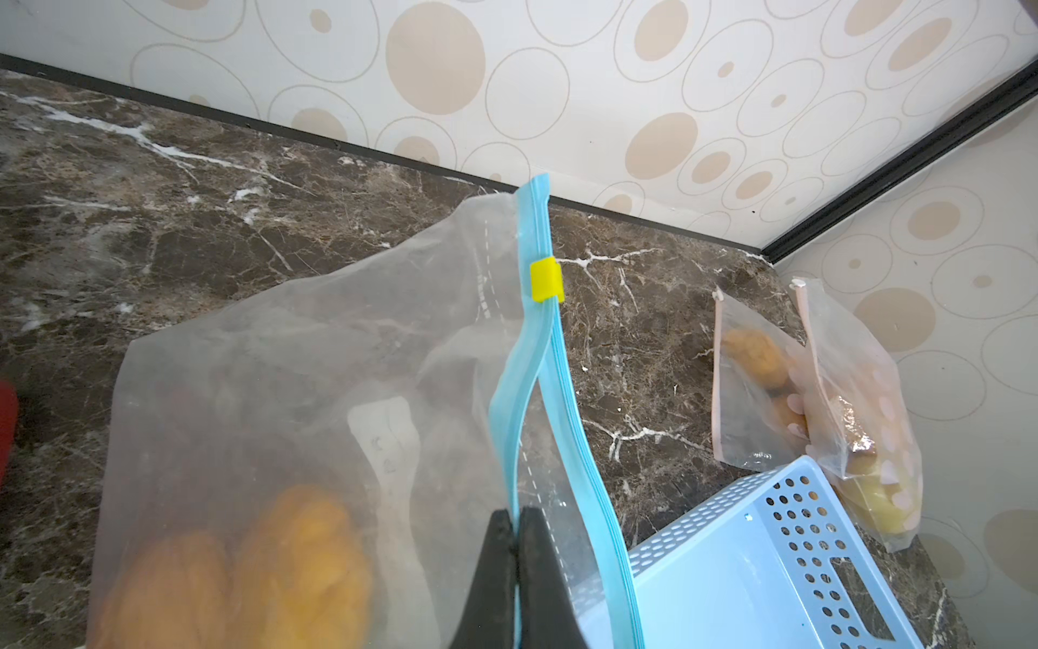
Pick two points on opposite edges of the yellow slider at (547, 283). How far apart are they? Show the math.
Physical size ~ 1.3 cm
Edges: (546, 258), (548, 299)
Apparent size = sqrt((548 - 546)**2 + (299 - 258)**2) = 41 px
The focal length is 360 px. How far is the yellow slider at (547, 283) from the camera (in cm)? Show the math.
Distance = focal length * physical size / apparent size = 360 * 1.3 / 41 = 11.4 cm
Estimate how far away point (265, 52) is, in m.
0.357
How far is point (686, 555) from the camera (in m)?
0.360
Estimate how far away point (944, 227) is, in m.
0.587
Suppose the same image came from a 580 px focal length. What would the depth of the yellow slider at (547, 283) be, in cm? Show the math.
Distance = focal length * physical size / apparent size = 580 * 1.3 / 41 = 18.4 cm
